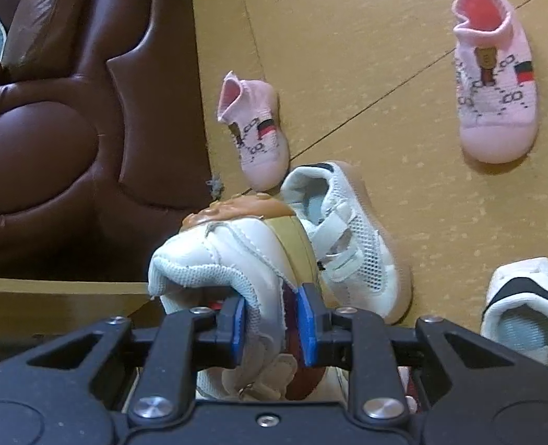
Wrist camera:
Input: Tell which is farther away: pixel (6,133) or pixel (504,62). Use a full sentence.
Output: When pixel (6,133) and pixel (504,62) are compared by camera distance, the farther is pixel (6,133).
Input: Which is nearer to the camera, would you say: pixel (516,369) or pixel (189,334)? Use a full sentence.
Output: Looking at pixel (516,369) and pixel (189,334), what sits nearer the lens is pixel (516,369).
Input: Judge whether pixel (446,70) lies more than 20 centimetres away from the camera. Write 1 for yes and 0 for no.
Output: 1
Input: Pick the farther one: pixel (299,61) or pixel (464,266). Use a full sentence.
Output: In terms of distance to the camera, between pixel (299,61) and pixel (464,266) the larger belongs to pixel (299,61).
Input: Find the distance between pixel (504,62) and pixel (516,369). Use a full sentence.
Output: The real-world distance between pixel (504,62) and pixel (516,369) is approximately 23.3 centimetres.
